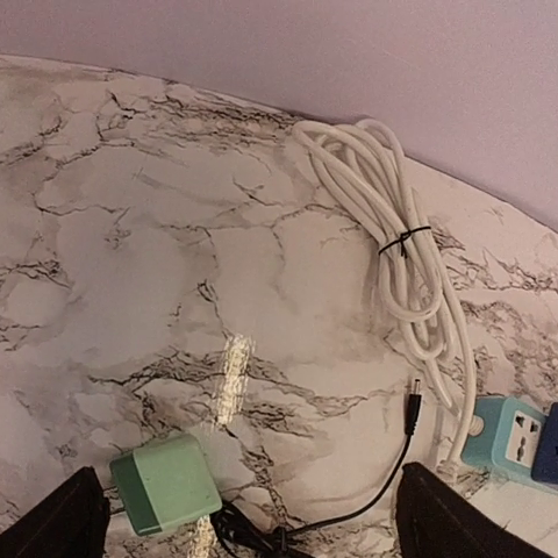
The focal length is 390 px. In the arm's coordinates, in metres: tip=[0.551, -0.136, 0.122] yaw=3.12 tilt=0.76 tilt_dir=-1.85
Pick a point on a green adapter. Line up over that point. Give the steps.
Green adapter: at (165, 485)
Going straight down, the gripper lands at: (207, 452)
Error right in the image ≈ -0.021 m
Error up in the image ≈ -0.015 m
Image right, in the arm's axes = (cos(yaw), sin(yaw)) = (cos(3.12), sin(3.12)) = (-1.000, 0.022)
Image up, in the arm's axes = (-sin(yaw), cos(yaw)) = (-0.022, -1.000)
Move = error right × image right + error up × image up = -0.021 × (-1.000, 0.022) + (-0.015) × (-0.022, -1.000) = (0.021, 0.015) m
Target = tip + move = (0.551, -0.136) + (0.021, 0.015) = (0.572, -0.121) m
Length of the move = √(0.021² + 0.015²) = 0.026 m
Lined up already (within 0.02 m)? 0.026 ≥ 0.02, so no
